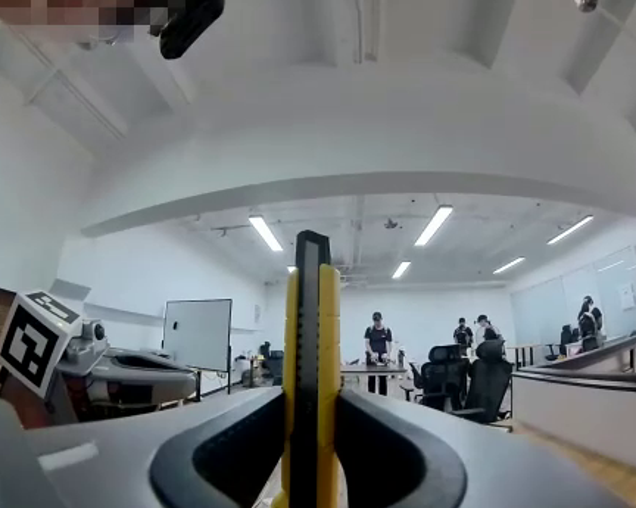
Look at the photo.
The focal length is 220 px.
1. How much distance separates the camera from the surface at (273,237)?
383.8 centimetres.
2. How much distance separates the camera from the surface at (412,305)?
613.4 centimetres.
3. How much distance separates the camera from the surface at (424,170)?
126.0 centimetres.
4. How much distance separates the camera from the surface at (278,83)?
175.1 centimetres.
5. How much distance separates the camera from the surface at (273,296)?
708.3 centimetres.
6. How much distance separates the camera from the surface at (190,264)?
392.1 centimetres.
